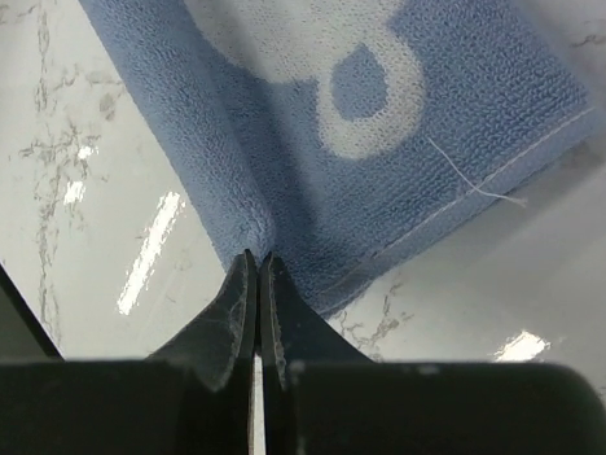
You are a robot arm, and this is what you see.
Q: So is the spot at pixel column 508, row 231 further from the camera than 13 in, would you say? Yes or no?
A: no
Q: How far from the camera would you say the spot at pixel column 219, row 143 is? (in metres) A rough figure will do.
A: 0.15 m
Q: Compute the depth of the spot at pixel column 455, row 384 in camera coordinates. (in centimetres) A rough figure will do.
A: 3 cm
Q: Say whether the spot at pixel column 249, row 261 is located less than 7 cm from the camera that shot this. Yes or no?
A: no
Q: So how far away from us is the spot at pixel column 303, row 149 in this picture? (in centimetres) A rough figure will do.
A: 16 cm
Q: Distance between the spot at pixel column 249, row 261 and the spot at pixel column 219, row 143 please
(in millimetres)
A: 39 mm
